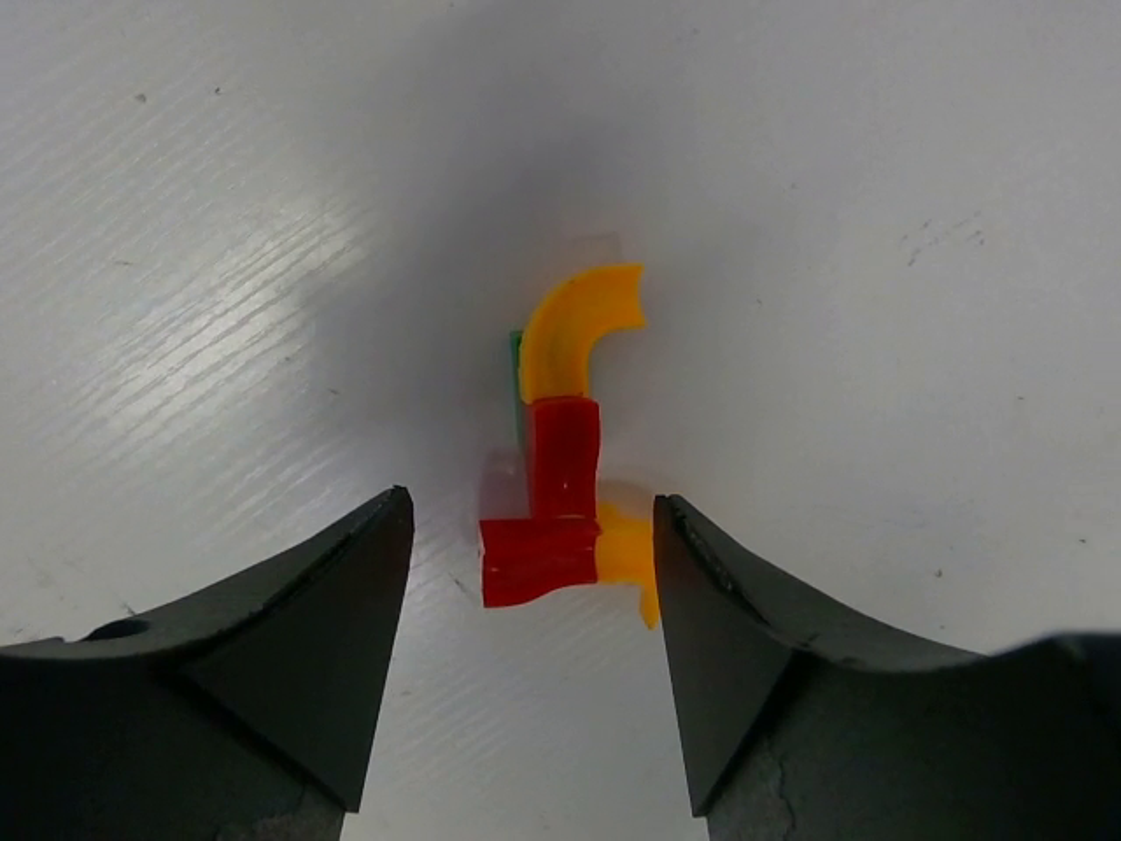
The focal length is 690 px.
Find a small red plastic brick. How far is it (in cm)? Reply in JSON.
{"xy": [563, 424], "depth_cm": 16.5}
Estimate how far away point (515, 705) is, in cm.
21.3
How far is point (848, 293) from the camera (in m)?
0.20
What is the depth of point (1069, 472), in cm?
23.3
